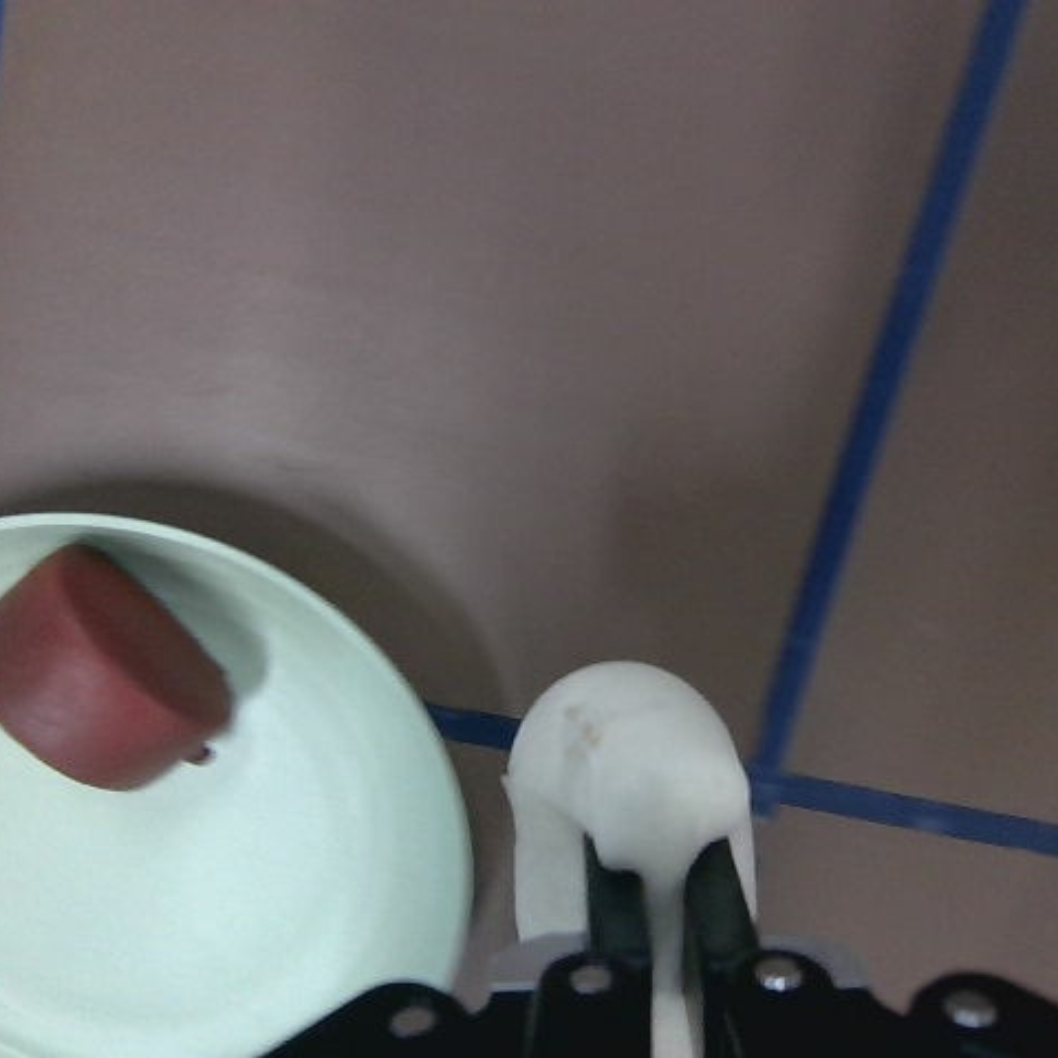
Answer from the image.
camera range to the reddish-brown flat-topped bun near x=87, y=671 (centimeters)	24.1
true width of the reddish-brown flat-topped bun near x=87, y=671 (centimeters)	5.8
